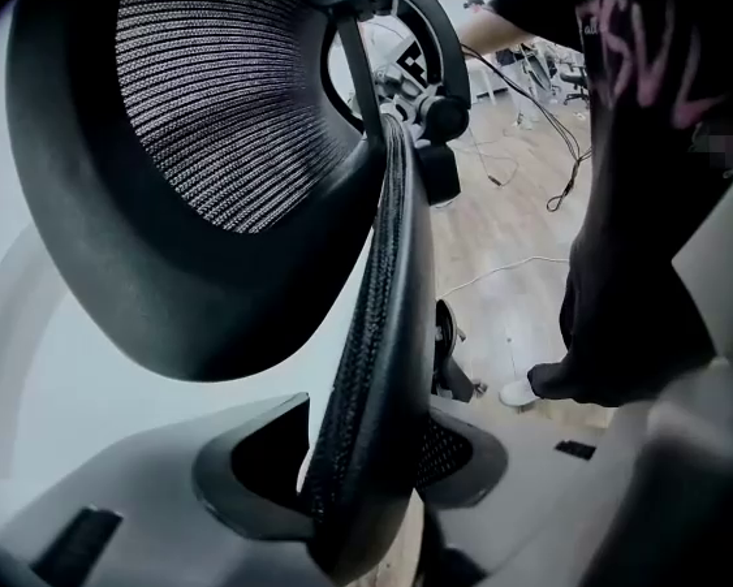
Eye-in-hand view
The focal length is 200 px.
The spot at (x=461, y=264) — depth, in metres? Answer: About 1.237 metres.
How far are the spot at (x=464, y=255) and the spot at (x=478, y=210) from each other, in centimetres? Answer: Just about 46.0 centimetres.
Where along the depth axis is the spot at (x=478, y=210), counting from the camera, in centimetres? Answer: 137.1 centimetres or so.
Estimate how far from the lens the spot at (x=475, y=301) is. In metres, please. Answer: About 1.075 metres.
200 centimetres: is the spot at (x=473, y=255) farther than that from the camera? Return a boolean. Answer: false
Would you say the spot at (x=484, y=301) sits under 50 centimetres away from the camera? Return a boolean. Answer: false
